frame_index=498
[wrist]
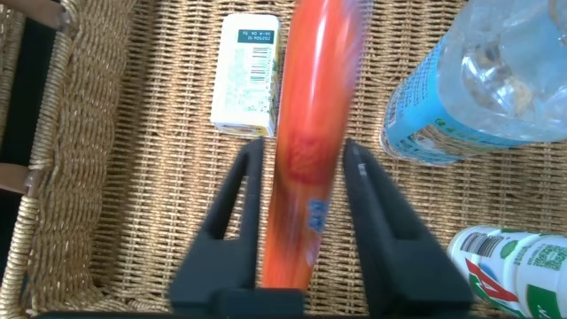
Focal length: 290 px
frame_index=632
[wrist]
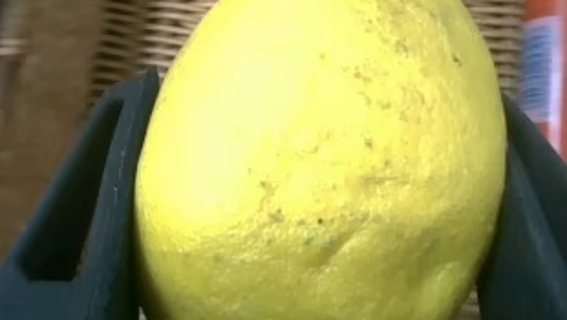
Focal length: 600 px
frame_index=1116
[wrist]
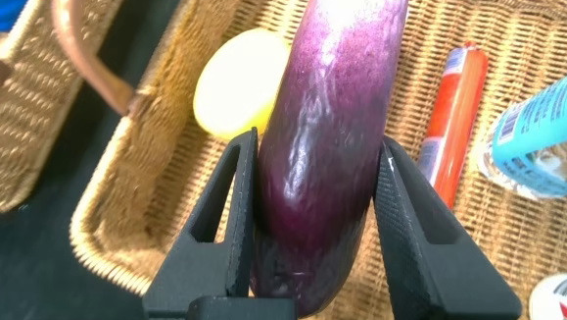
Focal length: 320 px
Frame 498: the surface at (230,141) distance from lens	239 millimeters.
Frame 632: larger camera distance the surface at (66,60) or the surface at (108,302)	The surface at (66,60).
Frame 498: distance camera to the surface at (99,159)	226 millimeters.
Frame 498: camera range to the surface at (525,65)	99 millimeters.
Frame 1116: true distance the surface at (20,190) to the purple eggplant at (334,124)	273 millimeters.
